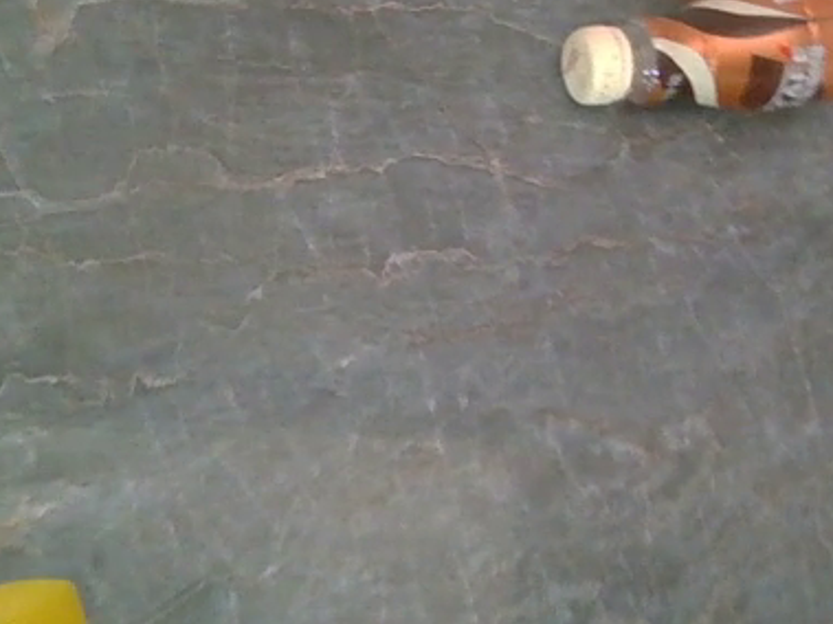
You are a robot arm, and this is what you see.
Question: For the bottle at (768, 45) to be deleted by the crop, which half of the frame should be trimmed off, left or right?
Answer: right

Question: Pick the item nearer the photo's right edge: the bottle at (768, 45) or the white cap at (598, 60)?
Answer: the bottle

